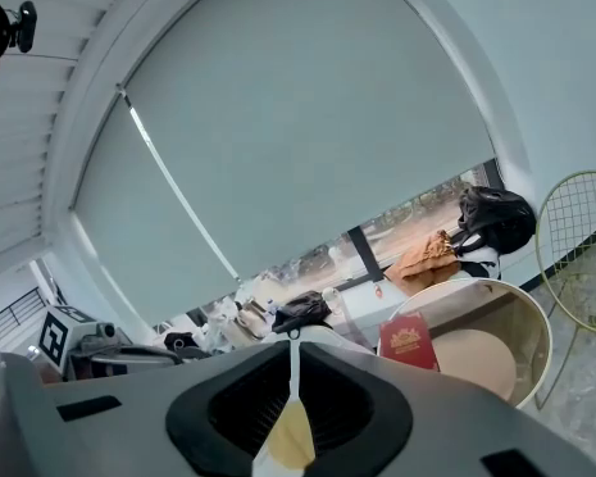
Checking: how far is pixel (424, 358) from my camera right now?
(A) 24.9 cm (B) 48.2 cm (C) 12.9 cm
(B) 48.2 cm
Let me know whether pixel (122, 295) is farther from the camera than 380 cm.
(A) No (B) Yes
(A) No
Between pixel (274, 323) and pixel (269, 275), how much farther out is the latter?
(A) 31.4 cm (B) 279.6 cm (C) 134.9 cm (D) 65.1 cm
(D) 65.1 cm
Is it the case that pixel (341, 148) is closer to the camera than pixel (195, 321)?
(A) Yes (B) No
(A) Yes
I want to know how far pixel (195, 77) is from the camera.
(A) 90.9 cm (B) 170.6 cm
(A) 90.9 cm
